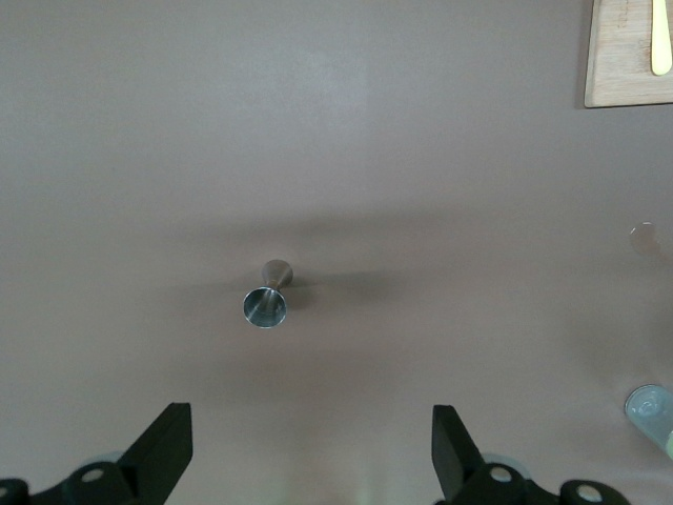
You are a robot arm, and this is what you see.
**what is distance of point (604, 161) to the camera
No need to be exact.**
About 21 inches from the camera.

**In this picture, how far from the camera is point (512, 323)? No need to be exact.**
Roughly 23 inches.

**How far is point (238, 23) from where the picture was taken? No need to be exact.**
Looks like 18 inches.

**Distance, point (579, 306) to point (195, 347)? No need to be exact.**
~22 inches

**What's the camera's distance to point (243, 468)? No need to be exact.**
25 inches.

